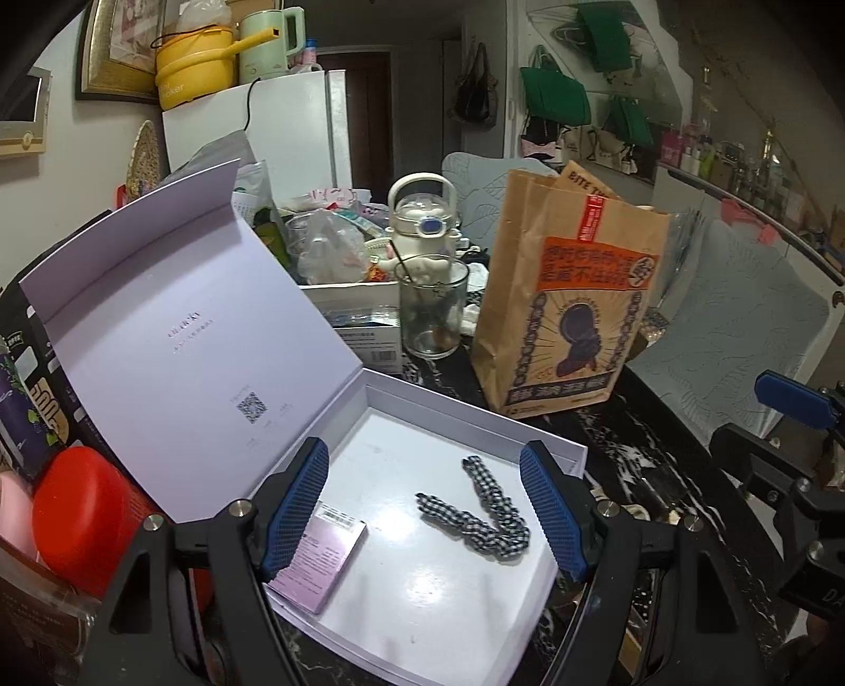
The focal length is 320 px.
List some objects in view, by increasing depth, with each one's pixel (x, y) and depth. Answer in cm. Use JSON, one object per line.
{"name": "white open box", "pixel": [204, 368], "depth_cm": 20.9}
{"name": "black white checkered fabric", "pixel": [510, 538], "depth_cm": 21.6}
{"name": "pink small box", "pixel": [330, 536], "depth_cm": 22.0}
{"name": "brown paper bag", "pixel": [573, 264], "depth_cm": 22.1}
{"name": "clear glass cup", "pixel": [433, 288], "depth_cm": 38.7}
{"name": "white kettle", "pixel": [420, 224], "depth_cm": 39.0}
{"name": "white refrigerator", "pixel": [298, 123], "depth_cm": 63.8}
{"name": "gray covered chair", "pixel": [480, 183], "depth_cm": 69.5}
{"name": "green bag", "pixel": [629, 123], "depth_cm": 138.8}

